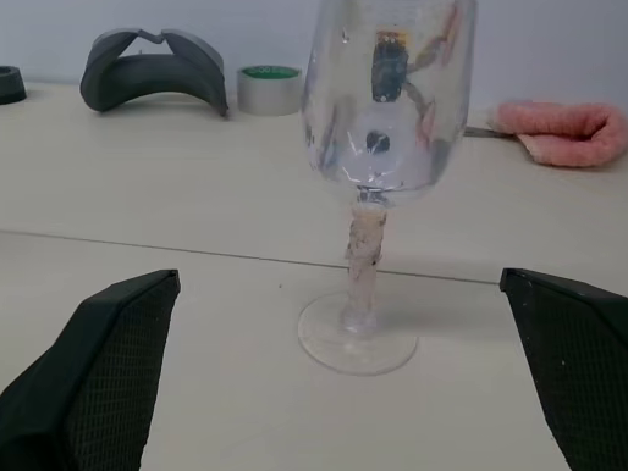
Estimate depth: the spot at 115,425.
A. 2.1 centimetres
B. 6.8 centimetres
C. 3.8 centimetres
B
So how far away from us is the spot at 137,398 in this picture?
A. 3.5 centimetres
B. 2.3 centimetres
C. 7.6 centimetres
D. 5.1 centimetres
C
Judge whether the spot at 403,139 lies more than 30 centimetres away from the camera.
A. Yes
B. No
B
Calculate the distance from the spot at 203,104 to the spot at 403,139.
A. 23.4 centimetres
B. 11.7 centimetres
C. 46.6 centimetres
C
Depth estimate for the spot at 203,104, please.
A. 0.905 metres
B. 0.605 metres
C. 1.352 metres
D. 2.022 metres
B
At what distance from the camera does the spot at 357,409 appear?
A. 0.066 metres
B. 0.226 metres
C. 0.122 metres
B
